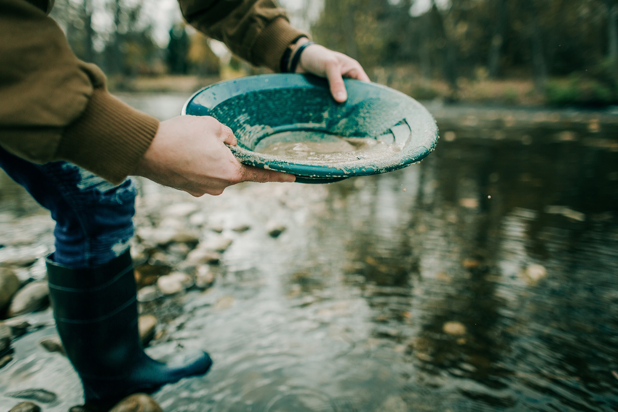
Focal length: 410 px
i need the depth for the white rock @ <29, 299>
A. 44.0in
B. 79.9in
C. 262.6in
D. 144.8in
A
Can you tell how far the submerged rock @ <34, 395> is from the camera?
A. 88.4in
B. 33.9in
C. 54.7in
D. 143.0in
B
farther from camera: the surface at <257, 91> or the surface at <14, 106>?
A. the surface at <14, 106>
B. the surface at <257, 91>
B
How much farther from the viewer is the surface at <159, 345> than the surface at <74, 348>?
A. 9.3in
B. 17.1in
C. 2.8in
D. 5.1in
A
